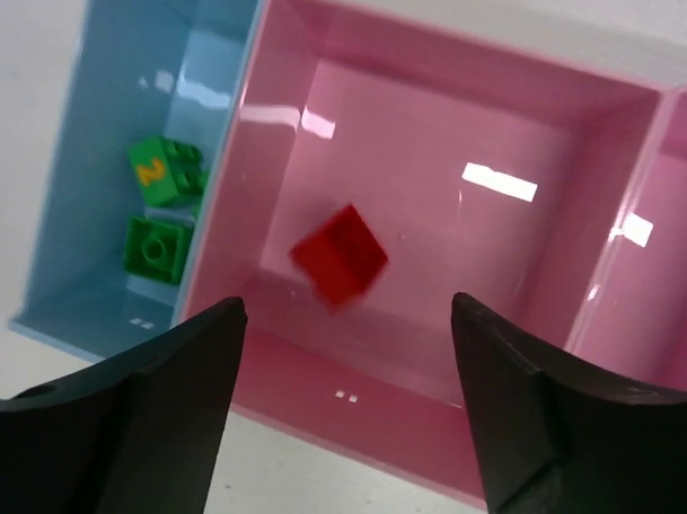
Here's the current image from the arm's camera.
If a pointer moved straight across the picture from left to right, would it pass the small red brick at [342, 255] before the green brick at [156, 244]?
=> no
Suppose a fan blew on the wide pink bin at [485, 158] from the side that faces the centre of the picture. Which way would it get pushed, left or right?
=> right
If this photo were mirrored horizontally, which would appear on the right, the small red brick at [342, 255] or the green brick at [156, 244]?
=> the green brick
